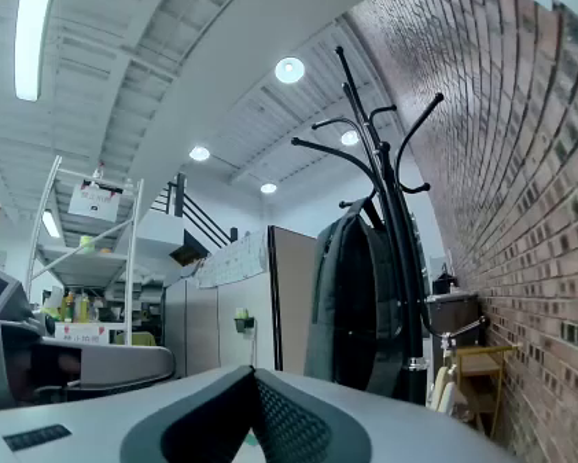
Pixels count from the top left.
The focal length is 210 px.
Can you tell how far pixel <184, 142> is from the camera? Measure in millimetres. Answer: 1576 millimetres
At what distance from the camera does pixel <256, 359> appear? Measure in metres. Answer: 1.530 metres
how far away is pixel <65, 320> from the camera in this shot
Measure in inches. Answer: 25.8 inches
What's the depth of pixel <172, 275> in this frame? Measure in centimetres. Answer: 316.0 centimetres
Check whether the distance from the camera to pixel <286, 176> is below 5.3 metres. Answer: no
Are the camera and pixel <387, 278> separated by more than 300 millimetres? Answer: yes
